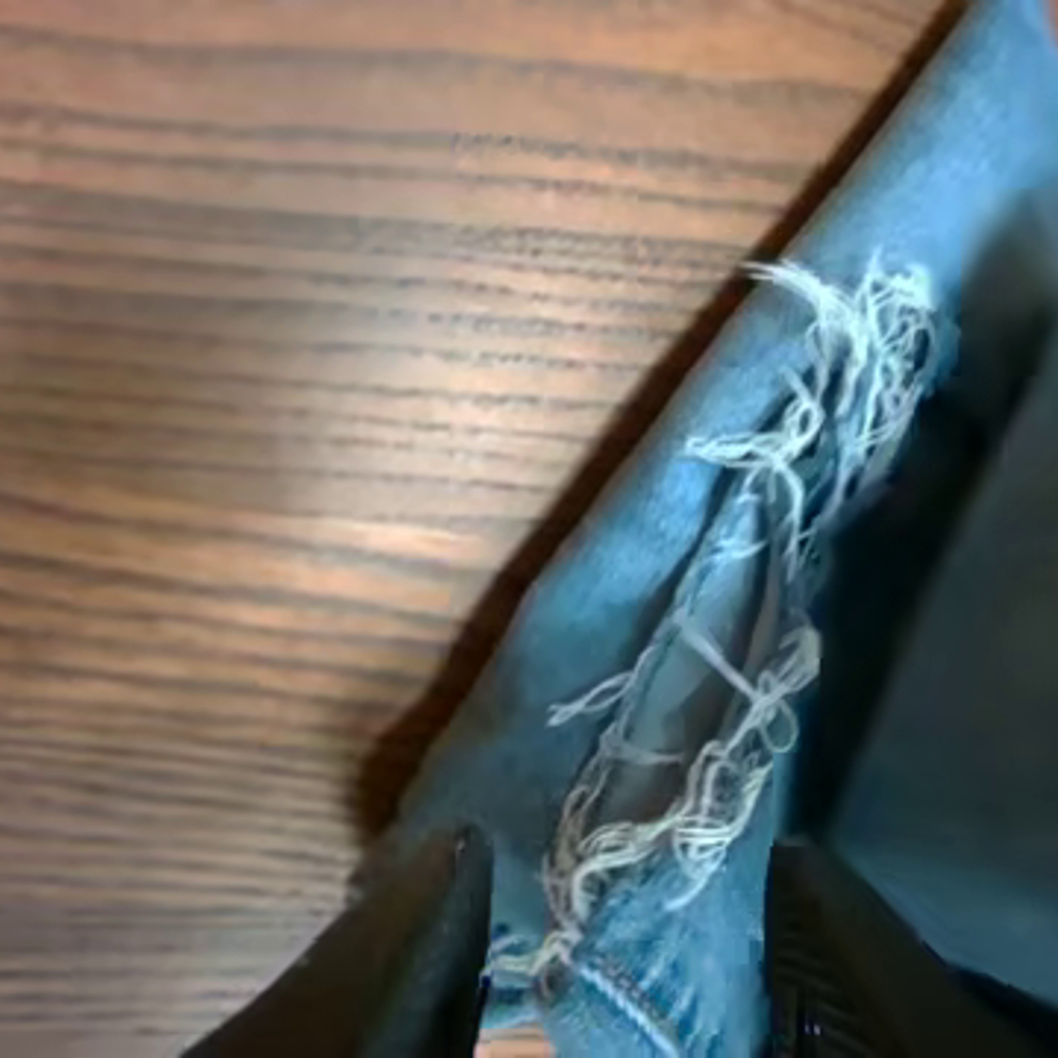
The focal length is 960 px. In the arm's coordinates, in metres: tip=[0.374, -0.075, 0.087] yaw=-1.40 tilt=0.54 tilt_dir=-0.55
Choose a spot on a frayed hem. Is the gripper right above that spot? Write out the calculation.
Frayed hem: pixel (721, 706)
Spot straight below the gripper: (462, 695)
Gap right in the picture ~ 0.041 m
Gap up in the picture ~ -0.001 m
Picture right, in the arm's axes = (cos(yaw), sin(yaw)) = (cos(-1.40), sin(-1.40)) = (0.170, -0.985)
Picture up, in the arm's axes = (-sin(yaw), cos(yaw)) = (0.985, 0.170)
Move = gap right * picture right + gap up * picture up = 0.041 * (0.170, -0.985) + (-0.001) * (0.985, 0.170) = (0.006, -0.041) m
Target = tip + move = (0.374, -0.075) + (0.006, -0.041) = (0.380, -0.116) m
Distance to move = sqrt(0.006**2 + (-0.041)**2) = 0.041 m
Lined up (within 0.02 m)? 0.041 >= 0.02, so no
